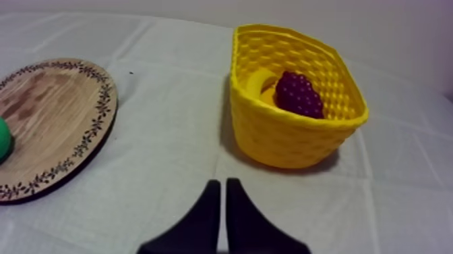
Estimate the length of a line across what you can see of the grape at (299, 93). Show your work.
Real span ≈ 7.6 cm
Opposite edges: (275, 88), (321, 99)
Span in the image = √((321 − 275)² + (99 − 88)²) = 47 px
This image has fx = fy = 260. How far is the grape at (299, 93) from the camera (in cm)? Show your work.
Depth = focal length × real span / span in the image = 260 × 7.6 / 47 = 42.0 cm
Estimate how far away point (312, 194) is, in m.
0.32
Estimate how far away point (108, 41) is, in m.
0.49
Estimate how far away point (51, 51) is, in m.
0.44
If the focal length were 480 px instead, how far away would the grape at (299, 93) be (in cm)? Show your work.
Depth = focal length × real span / span in the image = 480 × 7.6 / 47 = 77.6 cm
